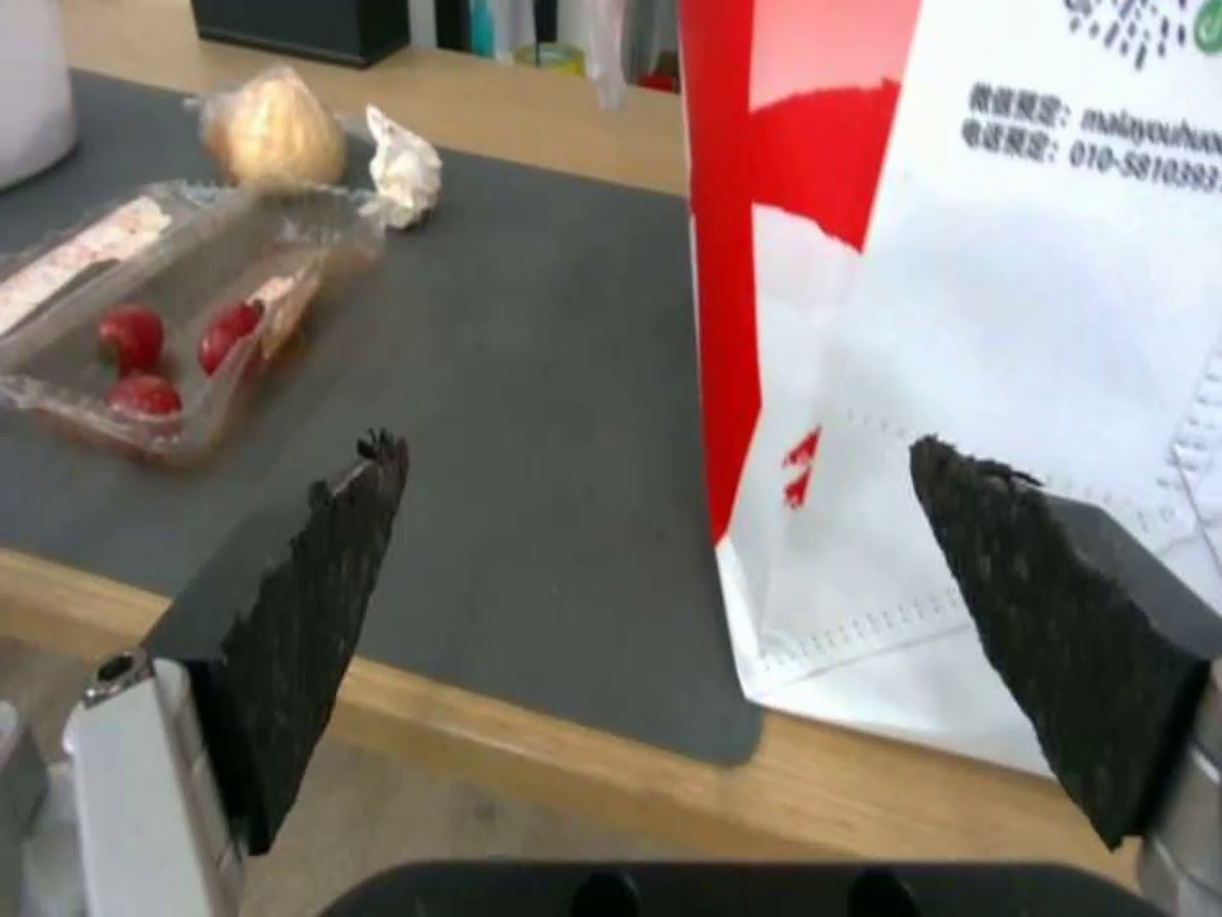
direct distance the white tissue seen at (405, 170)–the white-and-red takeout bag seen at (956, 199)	39.5 cm.
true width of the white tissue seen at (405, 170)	5.1 cm.
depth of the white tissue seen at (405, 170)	45.3 cm.
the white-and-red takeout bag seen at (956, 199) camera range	15.7 cm.
